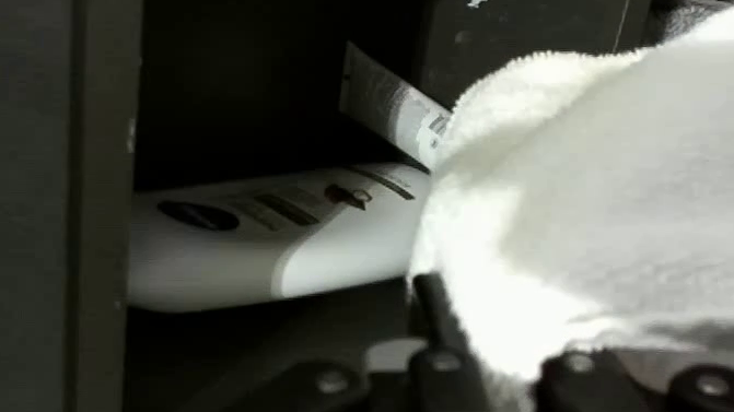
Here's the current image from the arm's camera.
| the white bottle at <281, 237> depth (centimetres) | 36.6 |
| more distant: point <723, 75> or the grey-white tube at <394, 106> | grey-white tube at <394, 106> |
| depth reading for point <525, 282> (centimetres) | 14.7 |
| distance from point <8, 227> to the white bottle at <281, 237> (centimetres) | 16.5 |
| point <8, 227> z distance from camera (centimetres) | 21.2 |
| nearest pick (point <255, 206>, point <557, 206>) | point <557, 206> |
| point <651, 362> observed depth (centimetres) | 14.3 |
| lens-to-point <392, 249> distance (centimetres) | 40.3 |
